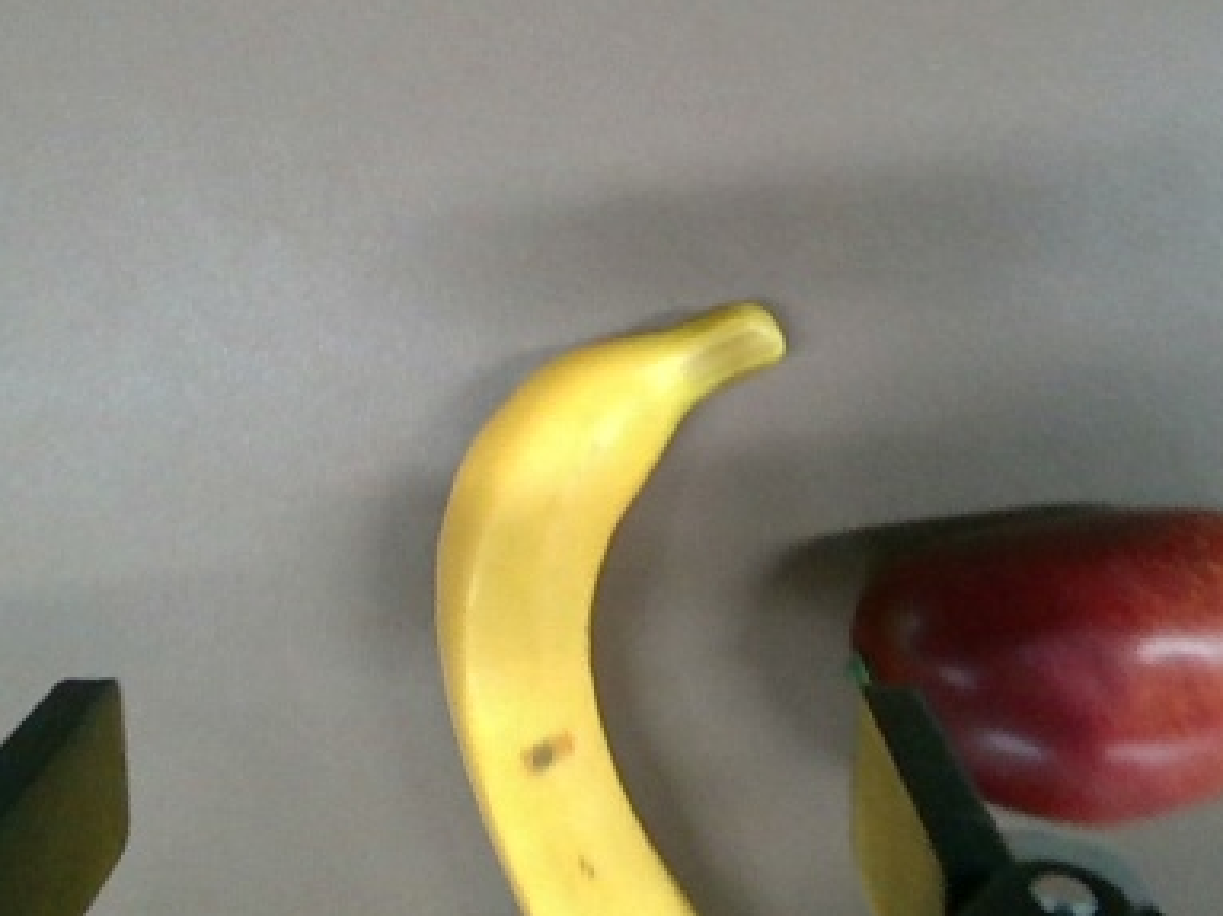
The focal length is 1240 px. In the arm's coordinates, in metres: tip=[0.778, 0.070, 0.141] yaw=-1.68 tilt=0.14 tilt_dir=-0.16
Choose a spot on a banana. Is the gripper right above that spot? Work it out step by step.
Banana: pixel (573, 703)
Where the gripper would land: (516, 592)
Offset right in the picture ~ 0.013 m
Offset up in the picture ~ -0.025 m
Picture right, in the arm's axes = (cos(yaw), sin(yaw)) = (cos(-1.68), sin(-1.68)) = (-0.109, -0.994)
Picture up, in the arm's axes = (-sin(yaw), cos(yaw)) = (0.994, -0.109)
Move = offset right * picture right + offset up * picture up = 0.013 * (-0.109, -0.994) + (-0.025) * (0.994, -0.109) = (-0.026, -0.010) m
Target = tip + move = (0.778, 0.070) + (-0.026, -0.010) = (0.752, 0.060) m
Length of the move = sqrt((-0.026)**2 + (-0.010)**2) = 0.028 m
Lined up (within 0.02 m)? 0.028 >= 0.02, so no
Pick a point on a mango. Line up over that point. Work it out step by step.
Mango: pixel (1135, 655)
Where the gripper would land: (516, 592)
Offset right in the picture ~ 0.128 m
Offset up in the picture ~ -0.012 m
Picture right, in the arm's axes = (cos(yaw), sin(yaw)) = (cos(-1.68), sin(-1.68)) = (-0.109, -0.994)
Picture up, in the arm's axes = (-sin(yaw), cos(yaw)) = (0.994, -0.109)
Move = offset right * picture right + offset up * picture up = 0.128 * (-0.109, -0.994) + (-0.012) * (0.994, -0.109) = (-0.026, -0.126) m
Target = tip + move = (0.778, 0.070) + (-0.026, -0.126) = (0.752, -0.056) m
Length of the move = sqrt((-0.026)**2 + (-0.126)**2) = 0.129 m
Lined up to begin with (within 0.02 m)? 0.129 >= 0.02, so no
